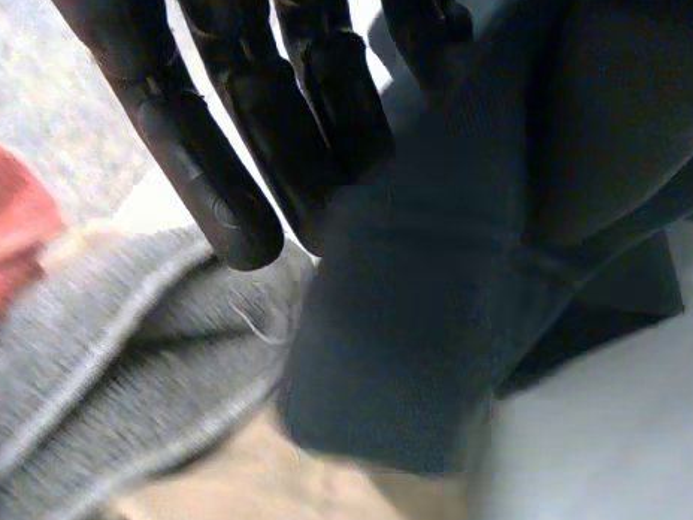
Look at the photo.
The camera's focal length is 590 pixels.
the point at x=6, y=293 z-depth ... 0.198 metres
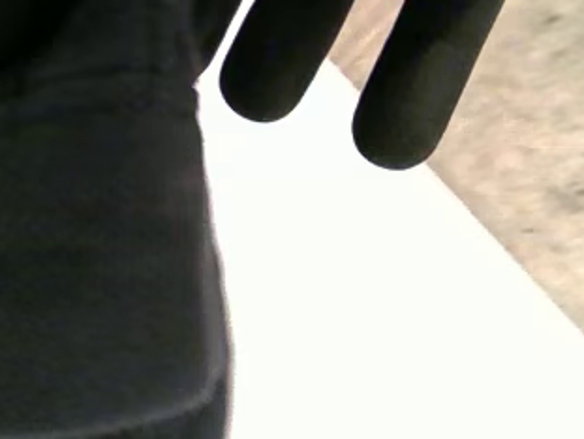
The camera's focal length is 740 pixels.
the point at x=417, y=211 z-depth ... 0.627 metres
